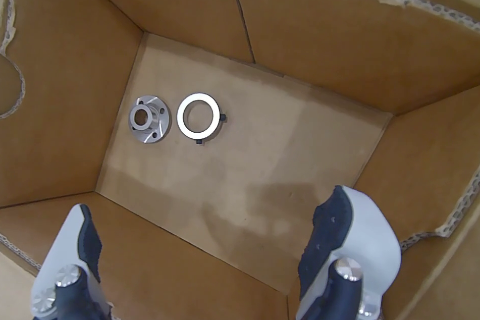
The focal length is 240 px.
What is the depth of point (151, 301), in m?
0.193
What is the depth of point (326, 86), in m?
0.227
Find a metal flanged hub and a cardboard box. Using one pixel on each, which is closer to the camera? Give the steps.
Metal flanged hub: pixel (149, 118), depth ≈ 27.5 cm
Cardboard box: pixel (337, 77), depth ≈ 19.8 cm
Compare the depths: 19.8 < 27.5
Answer: cardboard box
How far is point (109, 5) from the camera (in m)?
0.226
